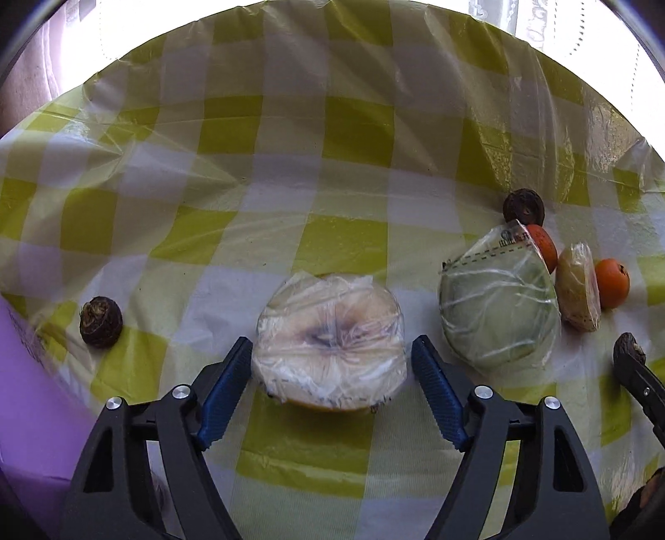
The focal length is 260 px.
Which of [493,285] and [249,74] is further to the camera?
[249,74]

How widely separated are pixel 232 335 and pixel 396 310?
85mm

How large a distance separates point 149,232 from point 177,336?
10.4 cm

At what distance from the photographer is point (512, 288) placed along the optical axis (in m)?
0.096

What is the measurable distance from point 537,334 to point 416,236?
0.345ft

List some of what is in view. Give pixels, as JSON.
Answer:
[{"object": "small dark fruit", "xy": [100, 322]}, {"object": "purple box", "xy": [29, 398]}]

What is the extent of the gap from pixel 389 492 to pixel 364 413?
4.1 centimetres

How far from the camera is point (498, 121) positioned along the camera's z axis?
0.152 m

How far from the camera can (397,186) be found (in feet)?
0.632

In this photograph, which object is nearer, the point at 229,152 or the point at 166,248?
the point at 166,248

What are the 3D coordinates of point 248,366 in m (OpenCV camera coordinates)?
(-0.039, 0.041, 0.108)

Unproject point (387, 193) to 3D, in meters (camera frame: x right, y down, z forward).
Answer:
(0.042, -0.065, 0.191)

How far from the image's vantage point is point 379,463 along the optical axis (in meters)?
0.090

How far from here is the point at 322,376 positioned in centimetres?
8.8

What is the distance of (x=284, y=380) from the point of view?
0.282ft

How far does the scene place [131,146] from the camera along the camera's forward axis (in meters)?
0.153

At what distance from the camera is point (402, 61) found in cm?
14.0

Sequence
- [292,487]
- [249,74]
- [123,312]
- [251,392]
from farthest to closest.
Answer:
[249,74] → [123,312] → [251,392] → [292,487]
